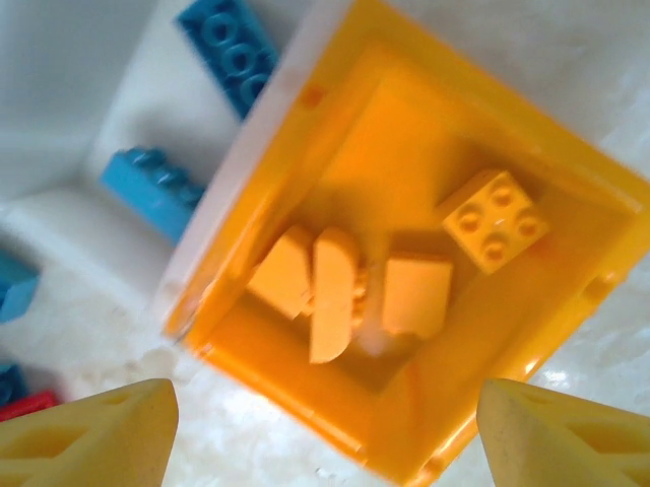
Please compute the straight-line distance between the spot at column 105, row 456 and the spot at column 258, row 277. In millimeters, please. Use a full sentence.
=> Between the spot at column 105, row 456 and the spot at column 258, row 277, the distance is 131 mm.
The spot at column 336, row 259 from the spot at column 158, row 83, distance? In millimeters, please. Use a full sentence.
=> Taking depth into account, the spot at column 336, row 259 and the spot at column 158, row 83 are 136 mm apart.
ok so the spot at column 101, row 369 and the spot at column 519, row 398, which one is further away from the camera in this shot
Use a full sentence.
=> Checking the spot at column 101, row 369 against the spot at column 519, row 398, the farther from the camera turns out to be the spot at column 101, row 369.
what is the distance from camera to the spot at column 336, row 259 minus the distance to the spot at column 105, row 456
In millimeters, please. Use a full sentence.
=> Depth-wise, the spot at column 336, row 259 exceeds the spot at column 105, row 456 by 121 mm.
